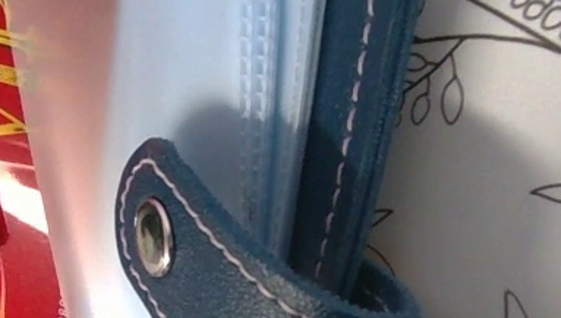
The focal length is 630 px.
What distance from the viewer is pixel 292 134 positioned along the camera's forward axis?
0.231 feet

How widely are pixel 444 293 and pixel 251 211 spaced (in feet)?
0.081

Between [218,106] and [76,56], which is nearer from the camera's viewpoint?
[218,106]

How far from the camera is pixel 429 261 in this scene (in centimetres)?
7.4

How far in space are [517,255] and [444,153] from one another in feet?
0.045

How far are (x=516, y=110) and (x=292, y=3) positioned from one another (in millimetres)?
26

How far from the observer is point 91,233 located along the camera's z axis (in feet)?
0.348

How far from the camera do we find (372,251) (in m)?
0.080

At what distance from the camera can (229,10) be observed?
74 millimetres

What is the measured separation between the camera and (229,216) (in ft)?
0.229

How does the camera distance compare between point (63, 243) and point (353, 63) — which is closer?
point (353, 63)

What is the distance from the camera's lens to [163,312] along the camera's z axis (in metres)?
0.076

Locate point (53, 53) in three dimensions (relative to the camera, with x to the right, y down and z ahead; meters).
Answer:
(-0.036, -0.016, 0.100)

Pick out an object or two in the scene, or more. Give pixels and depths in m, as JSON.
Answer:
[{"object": "card holder", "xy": [362, 87], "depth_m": 0.065}]

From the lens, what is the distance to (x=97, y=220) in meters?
0.104

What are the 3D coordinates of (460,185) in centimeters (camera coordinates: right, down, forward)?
(2.0, 0.3, 7.0)

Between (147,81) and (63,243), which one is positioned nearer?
(147,81)

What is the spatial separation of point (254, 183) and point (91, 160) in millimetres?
40
